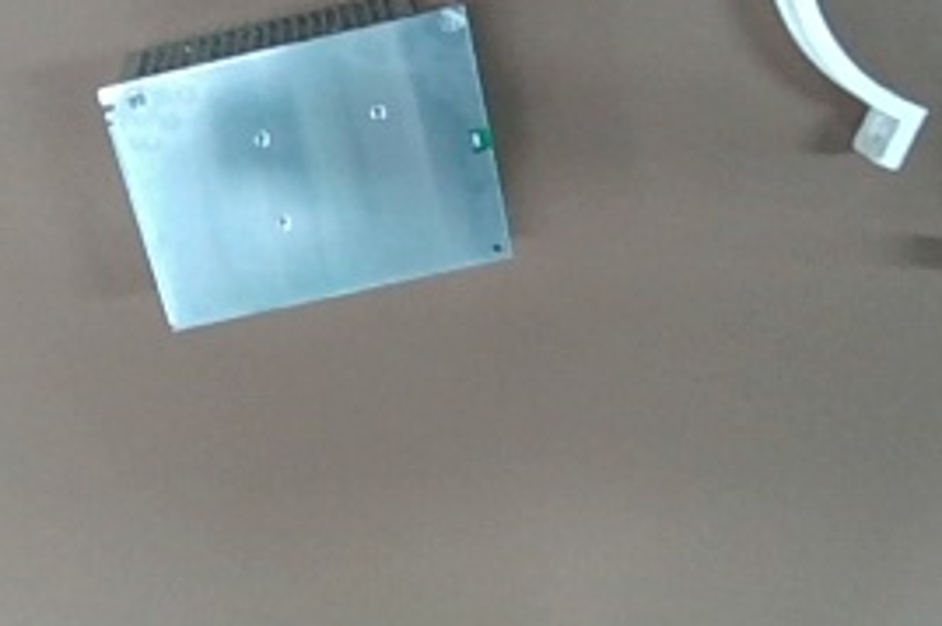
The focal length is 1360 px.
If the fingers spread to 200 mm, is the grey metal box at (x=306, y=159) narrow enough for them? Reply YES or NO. YES.
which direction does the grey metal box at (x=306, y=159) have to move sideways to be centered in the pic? Right.
